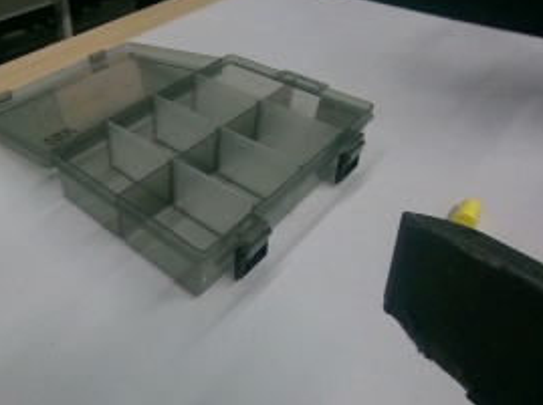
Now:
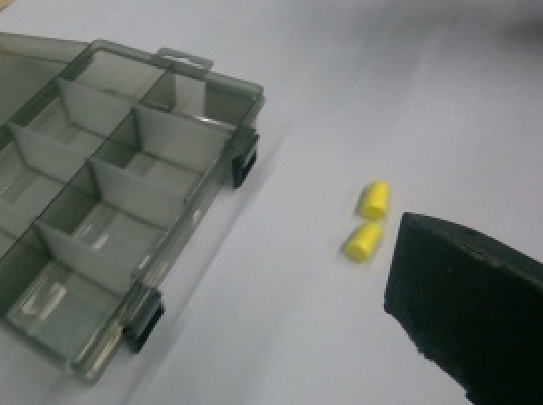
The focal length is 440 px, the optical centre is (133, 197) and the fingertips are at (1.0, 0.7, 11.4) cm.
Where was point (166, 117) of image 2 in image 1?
[287, 112]
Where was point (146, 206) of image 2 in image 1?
[258, 177]
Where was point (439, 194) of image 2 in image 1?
[525, 217]
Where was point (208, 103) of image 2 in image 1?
[320, 114]
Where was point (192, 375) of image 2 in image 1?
[285, 307]
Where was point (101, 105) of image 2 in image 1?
[229, 99]
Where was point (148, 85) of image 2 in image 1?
[270, 91]
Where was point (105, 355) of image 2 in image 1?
[214, 273]
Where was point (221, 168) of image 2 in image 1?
[329, 156]
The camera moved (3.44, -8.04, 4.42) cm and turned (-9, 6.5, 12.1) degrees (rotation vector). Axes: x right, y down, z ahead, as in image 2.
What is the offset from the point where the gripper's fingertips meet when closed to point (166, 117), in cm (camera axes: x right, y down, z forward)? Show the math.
Match in image 1: (287, 112)
Lens distortion: small
Without the rotation = (287, 112) rotated by (9, -6.5, -12.1) degrees = (211, 15)
Shift in y = 15 - 117 = -102 px
Pixels from centre = 15 - 197 = -182 px
Depth = (focal length × move down - pixels from centre × move ahead) / shift = (440 × (-8.04) - (-182) × 4.42) / (-102) = (-3537.6 - (-804.44)) / (-102) = -2733.16 / (-102) = 26.8 cm
Right of the camera = (x - centre x) × depth / focal length = (166 - 133) × 26.8 / 440 = 2.0 cm
Down from the camera = (y - centre y) × depth / focal length = (117 - 197) × 26.8 / 440 = -4.9 cm
Offset = (right, down, depth) - fingertips = (2.0, -4.9, 26.8) - (1.0, 0.7, 11.4) = (1.0, -5.6, 15.4) cm
Would the fingertips close on that exact spot? no
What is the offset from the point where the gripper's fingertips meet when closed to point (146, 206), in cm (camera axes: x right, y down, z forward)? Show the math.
Match in image 1: (258, 177)
Lens distortion: small
Without the rotation = (258, 177) rotated by (9, -6.5, -12.1) degrees = (194, 88)
Shift in y = 88 - 206 = -118 px
Pixels from centre = 88 - 197 = -109 px
Depth = (focal length × move down - pixels from centre × move ahead) / shift = (440 × (-8.04) - (-109) × 4.42) / (-118) = (-3537.6 - (-481.78)) / (-118) = -3055.82 / (-118) = 25.9 cm
Right of the camera = (x - centre x) × depth / focal length = (146 - 133) × 25.9 / 440 = 0.8 cm
Down from the camera = (y - centre y) × depth / focal length = (206 - 197) × 25.9 / 440 = 0.5 cm
Offset = (right, down, depth) - fingertips = (0.8, 0.5, 25.9) - (1.0, 0.7, 11.4) = (-0.2, -0.2, 14.5) cm
Would the fingertips close on that exact spot? no
